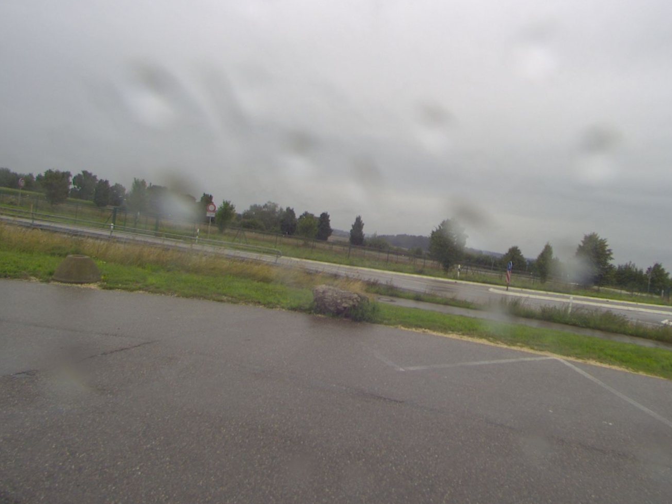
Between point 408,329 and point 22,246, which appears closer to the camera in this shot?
point 408,329

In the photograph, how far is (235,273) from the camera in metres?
12.0

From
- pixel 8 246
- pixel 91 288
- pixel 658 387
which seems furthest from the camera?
pixel 8 246

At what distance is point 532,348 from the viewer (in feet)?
26.6

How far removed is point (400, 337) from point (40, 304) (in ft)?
16.4

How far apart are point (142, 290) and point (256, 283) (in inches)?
109

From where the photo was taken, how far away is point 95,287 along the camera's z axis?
914 cm

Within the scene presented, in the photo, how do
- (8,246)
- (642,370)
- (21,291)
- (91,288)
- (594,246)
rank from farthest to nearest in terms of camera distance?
(594,246), (8,246), (91,288), (21,291), (642,370)

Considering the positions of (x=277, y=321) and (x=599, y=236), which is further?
(x=599, y=236)

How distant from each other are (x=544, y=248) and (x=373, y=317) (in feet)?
194

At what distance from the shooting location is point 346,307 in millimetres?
8732

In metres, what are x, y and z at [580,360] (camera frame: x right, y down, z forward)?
(3.77, 1.62, 7.57)

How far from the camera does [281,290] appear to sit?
10.9 metres

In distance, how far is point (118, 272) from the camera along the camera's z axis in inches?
415

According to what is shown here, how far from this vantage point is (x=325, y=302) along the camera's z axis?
886 centimetres

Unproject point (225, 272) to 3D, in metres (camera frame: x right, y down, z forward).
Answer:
(-2.51, 0.45, 12.05)

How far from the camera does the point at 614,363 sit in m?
7.66

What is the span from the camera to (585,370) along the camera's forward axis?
6.79 meters

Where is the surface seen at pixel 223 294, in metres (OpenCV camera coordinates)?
(-2.07, 0.76, 9.74)

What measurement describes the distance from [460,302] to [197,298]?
48.7 feet

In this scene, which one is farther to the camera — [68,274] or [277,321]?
[68,274]

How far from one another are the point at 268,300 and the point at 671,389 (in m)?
6.51

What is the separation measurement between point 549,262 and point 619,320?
1713 inches
